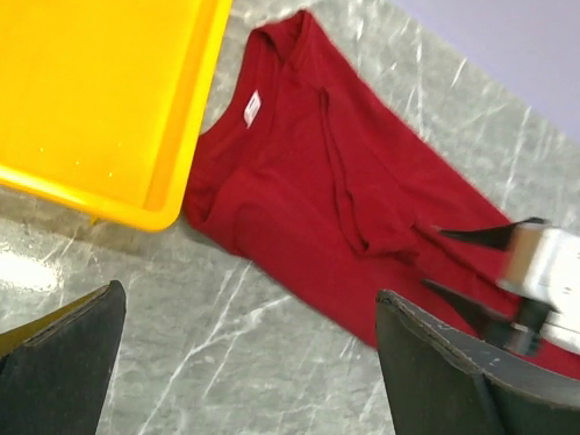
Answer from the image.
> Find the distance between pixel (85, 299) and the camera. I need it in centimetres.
Approximately 13 centimetres
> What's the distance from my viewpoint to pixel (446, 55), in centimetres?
Approximately 64 centimetres
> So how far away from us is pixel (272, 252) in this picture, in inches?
Approximately 16 inches
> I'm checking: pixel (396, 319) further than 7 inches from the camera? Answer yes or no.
No
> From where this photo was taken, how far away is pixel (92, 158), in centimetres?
Approximately 35 centimetres
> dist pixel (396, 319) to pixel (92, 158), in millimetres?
Approximately 300 millimetres
